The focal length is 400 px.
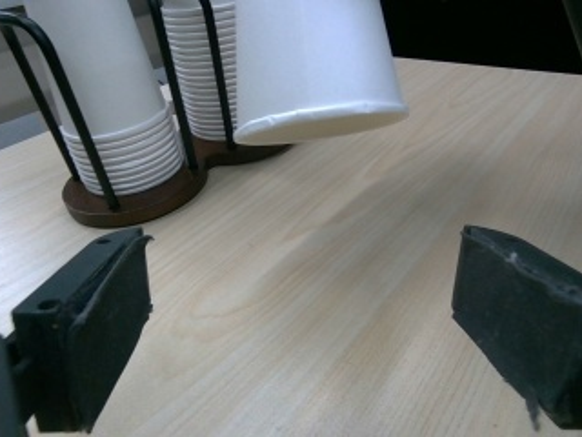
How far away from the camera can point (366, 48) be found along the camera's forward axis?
6.19 inches

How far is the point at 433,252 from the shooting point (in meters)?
0.21

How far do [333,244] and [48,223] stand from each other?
0.20 metres

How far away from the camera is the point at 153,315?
0.19 meters

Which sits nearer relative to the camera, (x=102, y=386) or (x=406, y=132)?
(x=102, y=386)

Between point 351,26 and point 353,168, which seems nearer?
point 351,26

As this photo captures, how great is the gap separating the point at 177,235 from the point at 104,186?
55 millimetres

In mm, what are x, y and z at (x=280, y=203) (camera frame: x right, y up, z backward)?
(-7, 10, -263)

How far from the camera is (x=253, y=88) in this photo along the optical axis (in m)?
0.16

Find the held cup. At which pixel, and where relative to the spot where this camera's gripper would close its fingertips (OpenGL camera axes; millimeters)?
(313, 62), offset (5, 67, -39)

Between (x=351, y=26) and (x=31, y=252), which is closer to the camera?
(x=351, y=26)

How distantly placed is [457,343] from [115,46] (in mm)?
236

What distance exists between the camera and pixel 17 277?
0.730ft

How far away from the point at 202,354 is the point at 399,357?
8.4cm

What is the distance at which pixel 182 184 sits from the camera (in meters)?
0.27

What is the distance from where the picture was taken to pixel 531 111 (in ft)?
1.14

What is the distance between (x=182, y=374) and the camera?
16.5 cm

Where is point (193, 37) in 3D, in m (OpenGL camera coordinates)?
(-0.069, 0.128, -0.274)
